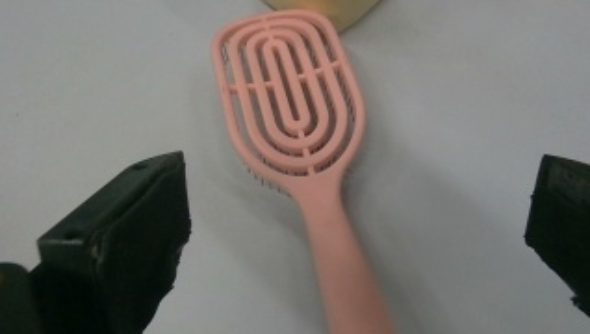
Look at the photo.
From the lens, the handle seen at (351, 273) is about 18.1 centimeters away.
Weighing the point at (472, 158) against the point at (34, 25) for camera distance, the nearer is the point at (472, 158).
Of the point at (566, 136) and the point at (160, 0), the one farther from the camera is the point at (160, 0).
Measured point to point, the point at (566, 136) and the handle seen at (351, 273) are 15.9 centimeters apart.
